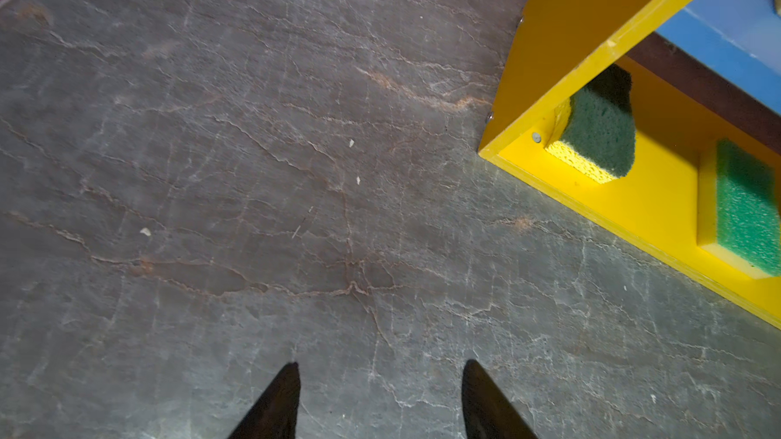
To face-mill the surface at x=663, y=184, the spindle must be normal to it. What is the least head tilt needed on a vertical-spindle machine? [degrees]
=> 2°
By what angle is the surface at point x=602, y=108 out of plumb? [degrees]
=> 88°
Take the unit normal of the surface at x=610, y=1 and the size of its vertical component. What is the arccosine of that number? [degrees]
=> 89°
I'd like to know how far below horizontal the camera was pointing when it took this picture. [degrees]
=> 68°
